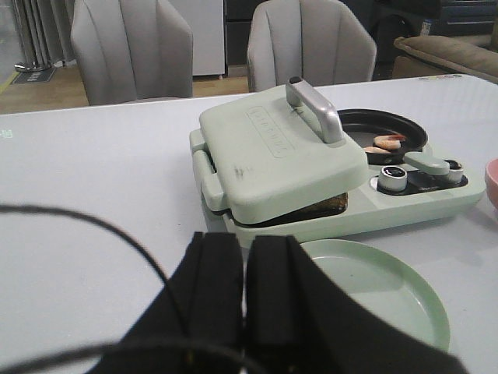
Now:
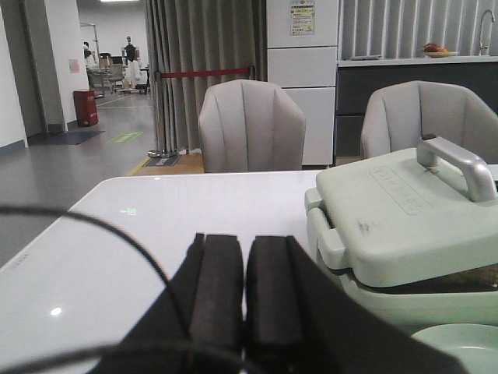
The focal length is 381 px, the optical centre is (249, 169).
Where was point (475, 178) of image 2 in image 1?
[327, 123]
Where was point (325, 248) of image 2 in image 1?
[207, 193]
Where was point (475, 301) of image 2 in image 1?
[324, 224]
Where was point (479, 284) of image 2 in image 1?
[328, 209]
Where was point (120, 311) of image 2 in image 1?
[12, 272]
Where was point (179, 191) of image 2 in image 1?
[58, 130]
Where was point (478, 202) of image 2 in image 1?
[329, 144]
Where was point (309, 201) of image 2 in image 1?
[193, 144]
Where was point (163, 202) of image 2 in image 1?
[42, 145]
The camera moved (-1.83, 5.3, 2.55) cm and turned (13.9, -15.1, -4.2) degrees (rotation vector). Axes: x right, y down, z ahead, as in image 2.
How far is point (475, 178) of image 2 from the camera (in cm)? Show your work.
Same point in image 1: (327, 123)
Lens distortion: small
Without the rotation = (327, 123) rotated by (-13.9, 15.1, 4.2) degrees = (441, 227)
Shift in y = 227 - 178 = 49 px
Pixels from centre = 227 - 169 = 58 px
Depth = (focal length * move down - pixels from centre * move ahead) / shift = (381 * 5.3 - 58 * 2.55) / 49 = (2019.3 - 147.9) / 49 = 1871.4 / 49 = 38.2 cm
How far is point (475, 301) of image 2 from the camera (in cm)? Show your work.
Same point in image 1: (324, 224)
Lens distortion: small
Without the rotation = (324, 224) rotated by (-13.9, 15.1, 4.2) degrees = (439, 346)
Shift in y = 346 - 301 = 45 px
Pixels from centre = 346 - 169 = 177 px
Depth = (focal length * move down - pixels from centre * move ahead) / shift = (381 * 5.3 - 177 * 2.55) / 45 = (2019.3 - 451.35) / 45 = 1567.95 / 45 = 34.8 cm
